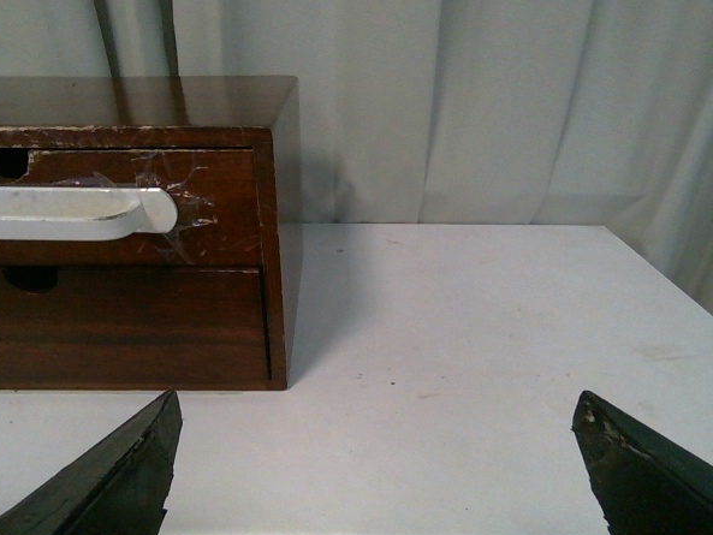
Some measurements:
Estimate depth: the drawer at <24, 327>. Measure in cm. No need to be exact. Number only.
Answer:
35
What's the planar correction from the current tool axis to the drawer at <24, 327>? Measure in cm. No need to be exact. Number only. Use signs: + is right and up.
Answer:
[-23, -13]
